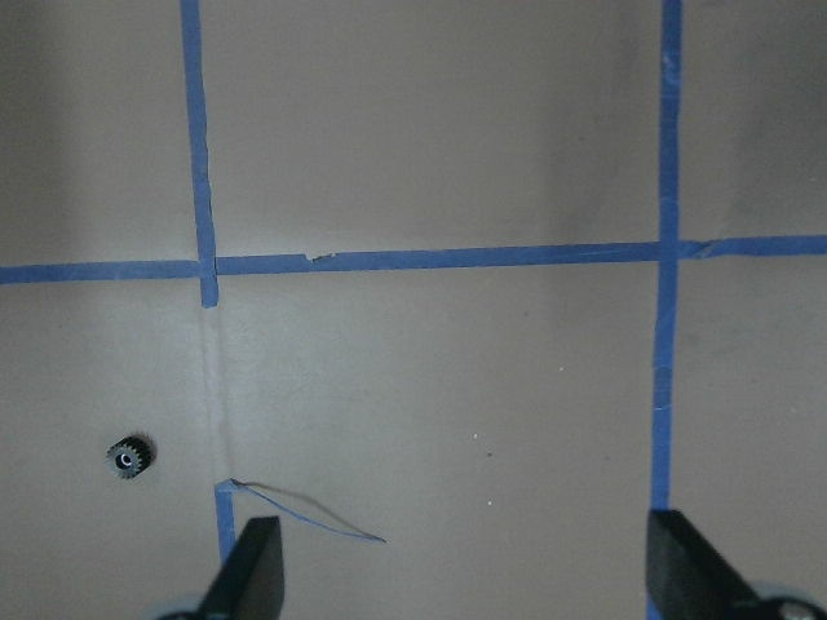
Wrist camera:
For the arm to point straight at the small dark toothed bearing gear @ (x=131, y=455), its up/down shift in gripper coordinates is 4.4cm down.
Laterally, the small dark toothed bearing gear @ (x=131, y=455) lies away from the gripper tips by 17.4cm to the left.
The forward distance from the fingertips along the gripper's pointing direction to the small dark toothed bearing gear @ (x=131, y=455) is 17.5cm.
